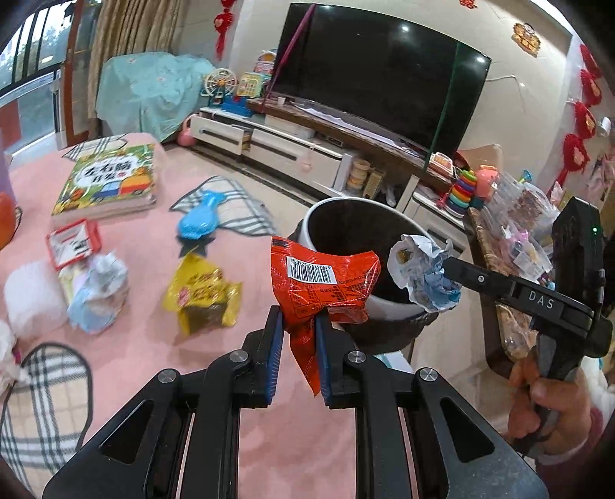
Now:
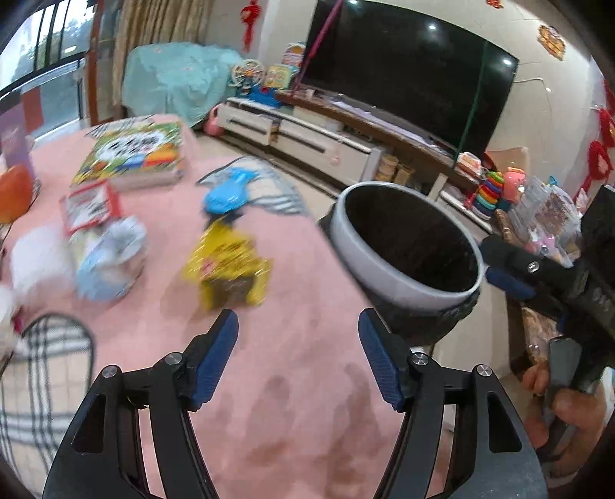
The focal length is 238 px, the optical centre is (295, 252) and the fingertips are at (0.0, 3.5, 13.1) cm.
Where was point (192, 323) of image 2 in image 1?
[176, 345]
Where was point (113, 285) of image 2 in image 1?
[101, 317]
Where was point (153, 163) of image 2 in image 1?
[128, 190]
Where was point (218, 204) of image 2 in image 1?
[191, 230]
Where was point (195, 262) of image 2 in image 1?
[174, 291]
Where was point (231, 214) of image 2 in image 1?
[204, 239]
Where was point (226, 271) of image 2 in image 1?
[201, 300]
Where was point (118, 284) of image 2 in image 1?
[106, 315]
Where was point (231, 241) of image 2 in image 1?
[203, 271]
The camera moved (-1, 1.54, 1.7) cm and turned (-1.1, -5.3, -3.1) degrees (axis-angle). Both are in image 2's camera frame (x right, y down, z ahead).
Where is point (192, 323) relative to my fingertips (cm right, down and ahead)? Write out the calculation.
Same point in image 1: (176, 345)
Lens distortion: too large to triangulate
Depth ≈ 15.4 cm
Right of the camera ≈ -7.4 cm
Down from the camera ≈ 5.0 cm
From the fingertips = (right, down, depth) - fingertips = (-7.4, 5.0, 15.4) - (0.0, 3.5, 13.1) = (-7.4, 1.5, 2.3) cm
Between the fingers? no
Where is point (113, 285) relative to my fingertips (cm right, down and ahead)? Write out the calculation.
Same point in image 1: (101, 317)
Lens distortion: too large to triangulate
Depth ≈ 13.0 cm
Right of the camera ≈ -12.9 cm
Down from the camera ≈ 2.3 cm
From the fingertips = (right, down, depth) - fingertips = (-12.9, 2.3, 13.0) - (0.0, 3.5, 13.1) = (-12.9, -1.2, -0.1) cm
Between the fingers? no
